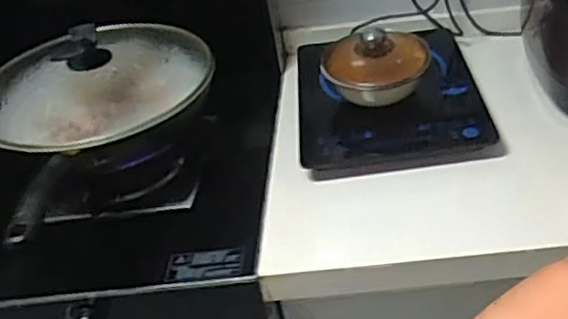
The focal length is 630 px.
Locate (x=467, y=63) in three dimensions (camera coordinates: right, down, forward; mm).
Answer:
(365, -190, 1214)

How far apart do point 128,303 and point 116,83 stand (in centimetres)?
30.7

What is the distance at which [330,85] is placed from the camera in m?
0.984

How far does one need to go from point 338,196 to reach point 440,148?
0.169m

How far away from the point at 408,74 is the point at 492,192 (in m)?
0.220

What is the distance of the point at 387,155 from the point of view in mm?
921

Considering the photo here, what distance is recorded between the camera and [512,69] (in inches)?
45.99

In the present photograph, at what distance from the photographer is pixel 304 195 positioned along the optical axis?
0.936 meters

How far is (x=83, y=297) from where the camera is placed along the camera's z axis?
84.9cm

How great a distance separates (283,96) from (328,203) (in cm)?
24.8

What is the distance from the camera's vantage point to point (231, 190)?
108.1 cm

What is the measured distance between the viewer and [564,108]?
92.5cm

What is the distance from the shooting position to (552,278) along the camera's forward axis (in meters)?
0.373

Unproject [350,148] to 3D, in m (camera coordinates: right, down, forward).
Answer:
(0.101, -0.016, 0.940)

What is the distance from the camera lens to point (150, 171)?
3.300ft

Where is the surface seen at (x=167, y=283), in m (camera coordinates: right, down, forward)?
(-0.141, 0.156, 0.829)
